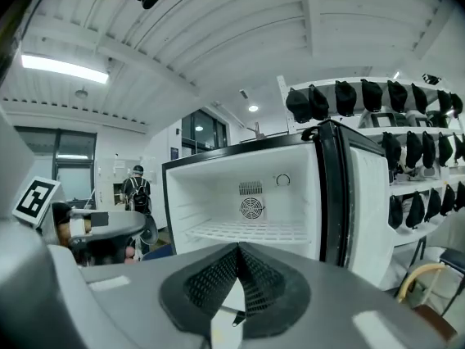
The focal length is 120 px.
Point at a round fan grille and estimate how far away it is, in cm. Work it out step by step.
Pixel: (252, 208)
Edge pixels: (240, 208), (263, 208)
Apparent size = 263 - 240 = 23 px
Actual size: about 9.6 cm
Distance = focal length * actual size / apparent size = 120 * 9.6 / 23 = 50.1 cm
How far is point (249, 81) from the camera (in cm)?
174.6
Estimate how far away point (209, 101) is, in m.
2.150
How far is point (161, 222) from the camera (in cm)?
289.6
